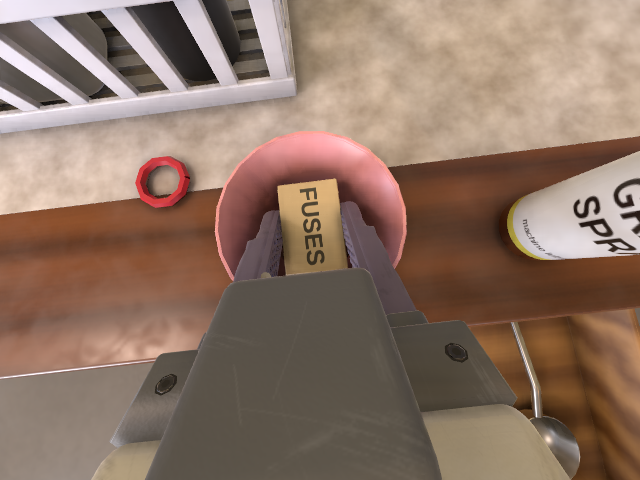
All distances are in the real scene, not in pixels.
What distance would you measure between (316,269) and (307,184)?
56 mm

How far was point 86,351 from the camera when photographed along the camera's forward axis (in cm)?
18.9

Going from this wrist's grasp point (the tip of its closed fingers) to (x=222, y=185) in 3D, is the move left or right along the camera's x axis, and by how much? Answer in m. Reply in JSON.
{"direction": "left", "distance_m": 0.076}

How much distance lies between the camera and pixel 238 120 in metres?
0.211

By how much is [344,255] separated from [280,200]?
0.181 ft

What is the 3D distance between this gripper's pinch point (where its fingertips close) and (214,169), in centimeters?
10.2

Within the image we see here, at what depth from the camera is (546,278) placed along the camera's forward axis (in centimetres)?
18.6

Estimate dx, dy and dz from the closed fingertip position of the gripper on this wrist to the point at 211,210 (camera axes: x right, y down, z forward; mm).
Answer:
(-85, -9, 34)

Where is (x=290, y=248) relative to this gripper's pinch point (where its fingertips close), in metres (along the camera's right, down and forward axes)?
(-0.013, 0.021, -0.013)

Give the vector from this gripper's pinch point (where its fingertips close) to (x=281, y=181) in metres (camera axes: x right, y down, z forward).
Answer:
(-0.022, -0.026, 0.005)

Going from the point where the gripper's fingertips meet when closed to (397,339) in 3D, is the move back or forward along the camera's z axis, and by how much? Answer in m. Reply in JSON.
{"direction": "back", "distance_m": 0.108}

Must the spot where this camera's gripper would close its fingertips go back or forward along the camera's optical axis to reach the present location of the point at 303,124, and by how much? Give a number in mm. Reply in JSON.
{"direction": "forward", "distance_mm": 41}

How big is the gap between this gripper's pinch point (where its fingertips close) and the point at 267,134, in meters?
0.094

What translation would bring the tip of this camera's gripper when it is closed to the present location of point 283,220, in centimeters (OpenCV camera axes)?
(-1.8, 0.3, -1.0)

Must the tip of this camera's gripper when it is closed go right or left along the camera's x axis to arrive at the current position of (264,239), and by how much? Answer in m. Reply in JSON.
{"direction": "left", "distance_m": 0.024}

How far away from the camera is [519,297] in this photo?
0.185 metres

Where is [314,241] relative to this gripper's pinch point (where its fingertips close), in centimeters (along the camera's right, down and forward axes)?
(0.2, 1.7, -1.3)

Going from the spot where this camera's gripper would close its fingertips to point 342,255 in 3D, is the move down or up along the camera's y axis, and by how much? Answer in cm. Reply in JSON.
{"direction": "down", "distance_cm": 2.6}

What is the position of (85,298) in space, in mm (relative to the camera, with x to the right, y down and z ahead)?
(-189, 47, 195)

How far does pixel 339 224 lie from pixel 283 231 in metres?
0.036
